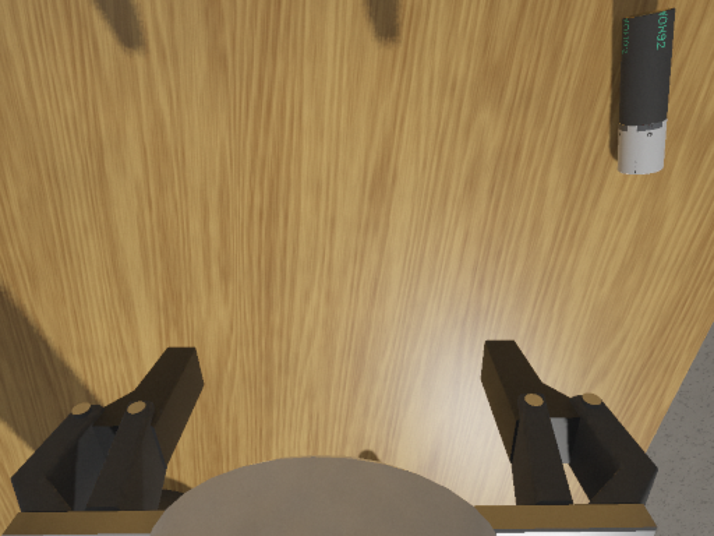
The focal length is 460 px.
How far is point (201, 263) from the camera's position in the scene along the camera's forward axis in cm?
24.8

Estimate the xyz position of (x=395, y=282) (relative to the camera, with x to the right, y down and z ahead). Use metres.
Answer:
(0.021, 0.008, 0.252)

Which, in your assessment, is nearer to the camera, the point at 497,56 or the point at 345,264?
the point at 497,56

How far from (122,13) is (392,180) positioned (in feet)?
0.455

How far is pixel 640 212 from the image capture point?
0.233m

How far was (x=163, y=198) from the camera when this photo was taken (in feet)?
0.765

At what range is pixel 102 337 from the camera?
0.887 feet

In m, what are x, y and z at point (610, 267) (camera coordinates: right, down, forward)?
(0.135, 0.000, 0.246)

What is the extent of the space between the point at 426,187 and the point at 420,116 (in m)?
0.034

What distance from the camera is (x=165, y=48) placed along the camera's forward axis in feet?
0.666

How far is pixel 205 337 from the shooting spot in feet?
0.883

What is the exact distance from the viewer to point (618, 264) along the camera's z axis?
9.67 inches

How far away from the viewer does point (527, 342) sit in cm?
26.8

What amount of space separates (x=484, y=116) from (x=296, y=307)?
0.139 meters

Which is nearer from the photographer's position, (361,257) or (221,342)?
(361,257)

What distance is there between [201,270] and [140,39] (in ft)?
0.369

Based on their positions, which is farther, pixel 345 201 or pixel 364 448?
pixel 364 448

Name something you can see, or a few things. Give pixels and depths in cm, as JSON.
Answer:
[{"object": "battery", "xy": [644, 90], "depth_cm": 19.2}]
